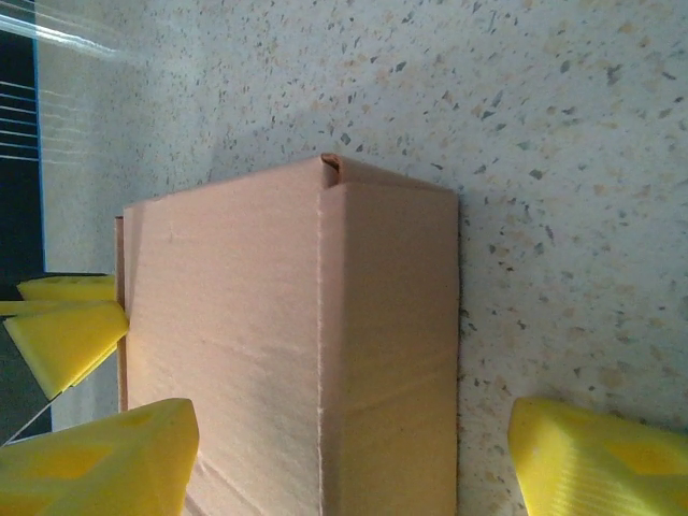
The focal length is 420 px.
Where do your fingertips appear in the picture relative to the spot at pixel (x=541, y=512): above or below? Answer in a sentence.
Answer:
In the picture, the fingertips are above the spot at pixel (x=541, y=512).
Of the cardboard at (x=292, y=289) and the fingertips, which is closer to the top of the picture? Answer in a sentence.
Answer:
The cardboard at (x=292, y=289) is nearer the top of the picture than the fingertips.
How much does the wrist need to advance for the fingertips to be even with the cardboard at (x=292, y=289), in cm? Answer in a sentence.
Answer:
The forward distance from the fingertips along the gripper's pointing direction to the cardboard at (x=292, y=289) is 1.2 cm.
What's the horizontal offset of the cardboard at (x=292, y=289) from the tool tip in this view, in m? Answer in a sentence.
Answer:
The lateral move that lines the hand up with the cardboard at (x=292, y=289) is 0.013 m left.
